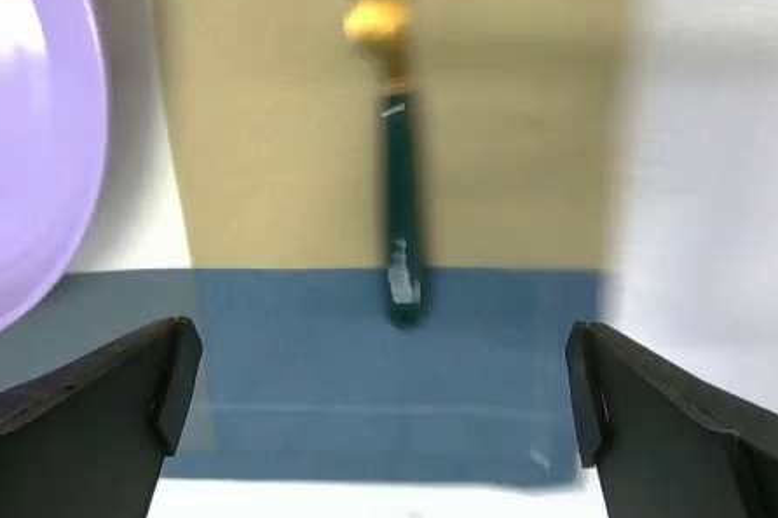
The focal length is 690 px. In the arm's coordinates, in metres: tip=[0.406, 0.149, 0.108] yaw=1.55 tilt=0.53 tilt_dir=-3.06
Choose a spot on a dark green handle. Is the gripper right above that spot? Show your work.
Dark green handle: at (403, 279)
Where the gripper would land: (407, 216)
Error right in the picture ≈ -0.002 m
Error up in the picture ≈ -0.023 m
Picture right, in the arm's axes = (cos(yaw), sin(yaw)) = (cos(1.55), sin(1.55)) = (0.021, 1.000)
Picture up, in the arm's axes = (-sin(yaw), cos(yaw)) = (-1.000, 0.021)
Move = error right × picture right + error up × picture up = -0.002 × (0.021, 1.000) + (-0.023) × (-1.000, 0.021) = (0.023, -0.002) m
New position = tip + move = (0.406, 0.149) + (0.023, -0.002) = (0.429, 0.147) m
Length of the move = √(0.023² + (-0.002)²) = 0.023 m
Lined up (within 0.02 m)? 0.023 ≥ 0.02, so no
